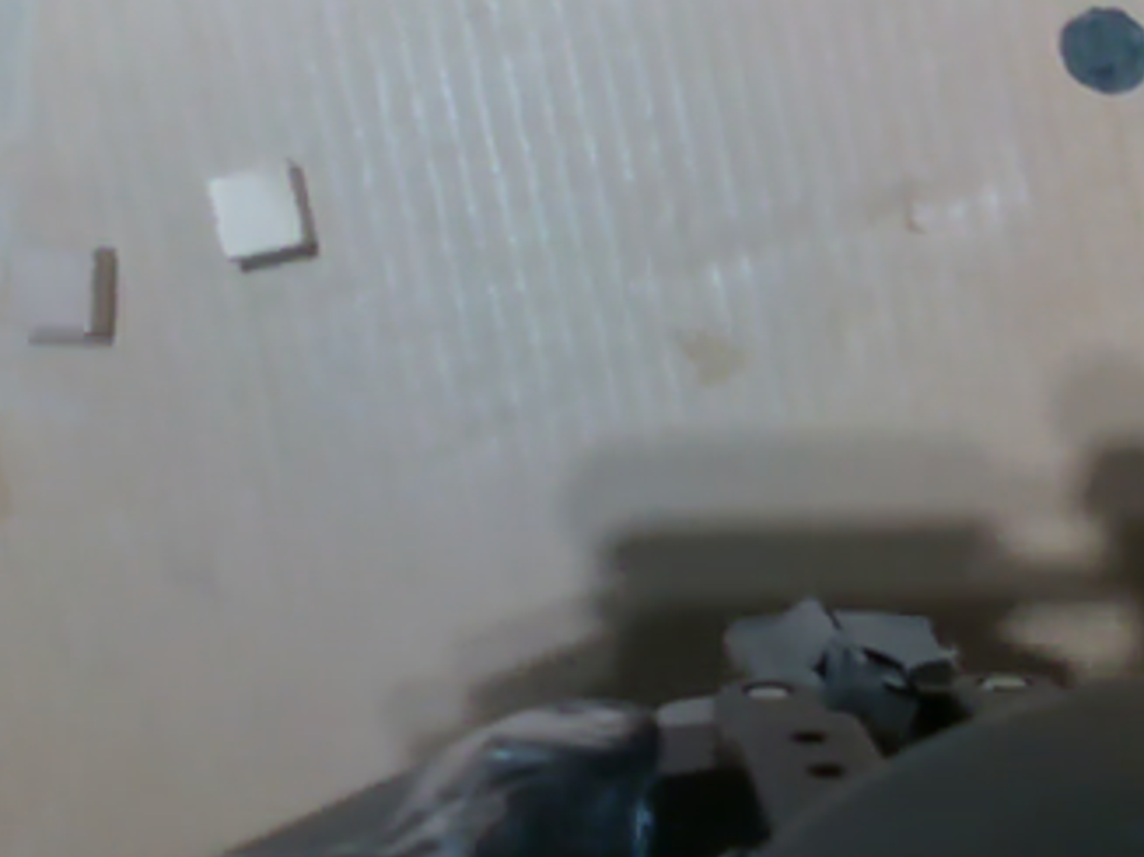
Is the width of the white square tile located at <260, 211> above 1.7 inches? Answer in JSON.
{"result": false}
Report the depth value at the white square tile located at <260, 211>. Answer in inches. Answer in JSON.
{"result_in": 13.9}
